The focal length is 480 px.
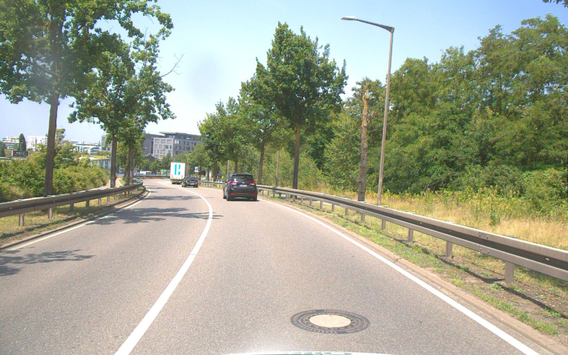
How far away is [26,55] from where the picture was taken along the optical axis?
13.9m

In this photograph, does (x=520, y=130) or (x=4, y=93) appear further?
(x=520, y=130)

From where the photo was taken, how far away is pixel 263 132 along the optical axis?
40174mm

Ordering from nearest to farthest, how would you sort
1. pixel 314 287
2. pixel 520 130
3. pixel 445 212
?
pixel 314 287, pixel 445 212, pixel 520 130

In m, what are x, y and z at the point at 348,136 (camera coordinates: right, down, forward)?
(6.22, -3.73, 49.21)

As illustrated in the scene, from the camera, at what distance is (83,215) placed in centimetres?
1588

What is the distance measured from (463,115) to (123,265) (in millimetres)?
30543

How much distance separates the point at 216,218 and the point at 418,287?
1111cm

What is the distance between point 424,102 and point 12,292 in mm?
36687

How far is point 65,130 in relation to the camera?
4298 cm

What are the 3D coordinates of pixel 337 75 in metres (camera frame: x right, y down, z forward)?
(2.86, -5.57, 28.21)

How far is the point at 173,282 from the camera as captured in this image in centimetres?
689

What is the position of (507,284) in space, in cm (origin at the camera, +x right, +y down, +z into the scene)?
(303, 145, 661)

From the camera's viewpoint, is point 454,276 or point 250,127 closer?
point 454,276

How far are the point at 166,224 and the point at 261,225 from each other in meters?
2.99

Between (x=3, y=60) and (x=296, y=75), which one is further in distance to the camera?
(x=296, y=75)

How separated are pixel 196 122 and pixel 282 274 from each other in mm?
57911

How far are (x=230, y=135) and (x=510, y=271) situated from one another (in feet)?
155

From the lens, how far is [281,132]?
1514 inches

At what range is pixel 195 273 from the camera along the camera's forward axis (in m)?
7.57

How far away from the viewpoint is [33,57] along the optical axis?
14393 mm

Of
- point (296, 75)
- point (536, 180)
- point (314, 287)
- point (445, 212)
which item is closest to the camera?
point (314, 287)

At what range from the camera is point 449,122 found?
34198 mm
